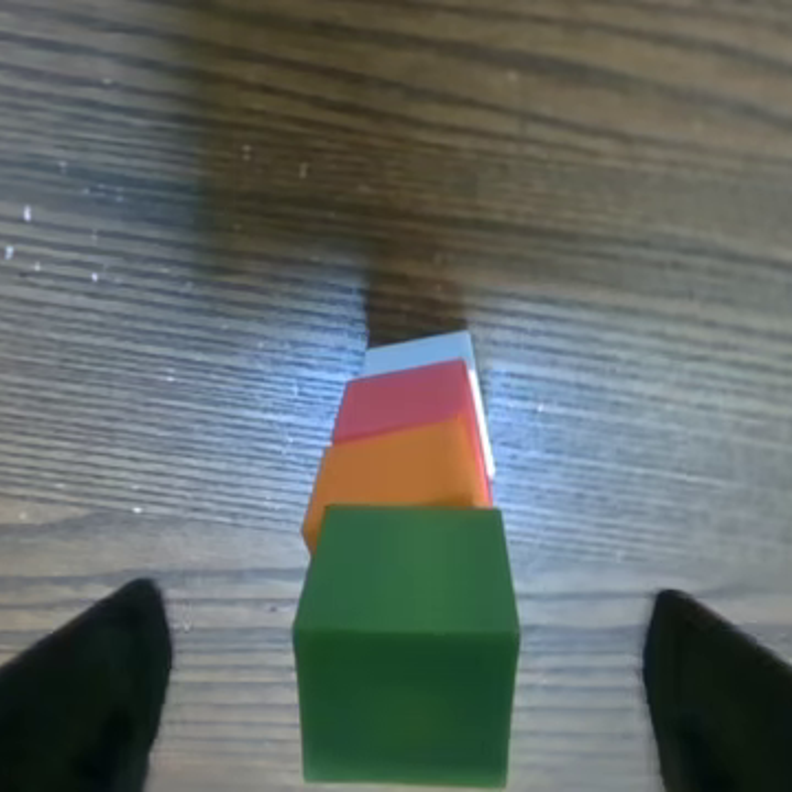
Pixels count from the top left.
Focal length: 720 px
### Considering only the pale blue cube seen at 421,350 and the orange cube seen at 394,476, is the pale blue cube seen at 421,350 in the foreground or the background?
the background

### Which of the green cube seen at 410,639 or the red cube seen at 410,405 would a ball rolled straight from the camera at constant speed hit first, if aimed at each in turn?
the green cube

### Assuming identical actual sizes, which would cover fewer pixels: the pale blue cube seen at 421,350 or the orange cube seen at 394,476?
the pale blue cube

